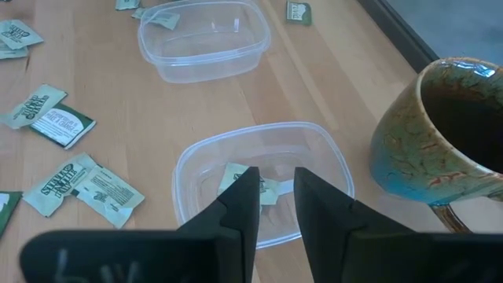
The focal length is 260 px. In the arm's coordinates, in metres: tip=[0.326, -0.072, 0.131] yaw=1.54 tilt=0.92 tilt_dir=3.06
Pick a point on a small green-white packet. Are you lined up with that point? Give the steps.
Small green-white packet: pixel (48, 95)
Where the gripper would land if lowered vertically: (253, 245)
Error right in the picture ≈ -0.233 m
Error up in the picture ≈ 0.153 m
Picture right, in the arm's axes = (cos(yaw), sin(yaw)) = (cos(1.54), sin(1.54)) = (0.031, 1.000)
Picture up, in the arm's axes = (-sin(yaw), cos(yaw)) = (-1.000, 0.031)
Move = error right · picture right + error up · picture up = -0.233 · (0.031, 1.000) + 0.153 · (-1.000, 0.031) = (-0.160, -0.228) m
New position = tip + move = (0.326, -0.072) + (-0.160, -0.228) = (0.166, -0.300) m
Distance to move = √((-0.160)² + (-0.228)²) = 0.279 m
Lined up (within 0.02 m)? 0.279 ≥ 0.02, so no
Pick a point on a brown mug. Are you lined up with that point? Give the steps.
Brown mug: pixel (437, 145)
Where the gripper would land if lowered vertically: (253, 245)
Error right in the picture ≈ 0.114 m
Error up in the picture ≈ 0.045 m
Picture right, in the arm's axes = (cos(yaw), sin(yaw)) = (cos(1.54), sin(1.54)) = (0.031, 1.000)
Picture up, in the arm's axes = (-sin(yaw), cos(yaw)) = (-1.000, 0.031)
Move = error right · picture right + error up · picture up = 0.114 · (0.031, 1.000) + 0.045 · (-1.000, 0.031) = (-0.041, 0.115) m
New position = tip + move = (0.326, -0.072) + (-0.041, 0.115) = (0.285, 0.043) m
Distance to move = √((-0.041)² + 0.115²) = 0.122 m
Lined up (within 0.02 m)? 0.122 ≥ 0.02, so no
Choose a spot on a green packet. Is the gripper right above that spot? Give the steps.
Green packet: pixel (64, 125)
Where the gripper would land if lowered vertically: (253, 245)
Error right in the picture ≈ -0.203 m
Error up in the picture ≈ 0.115 m
Picture right, in the arm's axes = (cos(yaw), sin(yaw)) = (cos(1.54), sin(1.54)) = (0.031, 1.000)
Picture up, in the arm's axes = (-sin(yaw), cos(yaw)) = (-1.000, 0.031)
Move = error right · picture right + error up · picture up = -0.203 · (0.031, 1.000) + 0.115 · (-1.000, 0.031) = (-0.121, -0.199) m
New position = tip + move = (0.326, -0.072) + (-0.121, -0.199) = (0.205, -0.271) m
Distance to move = √((-0.121)² + (-0.199)²) = 0.233 m
Lined up (within 0.02 m)? 0.233 ≥ 0.02, so no
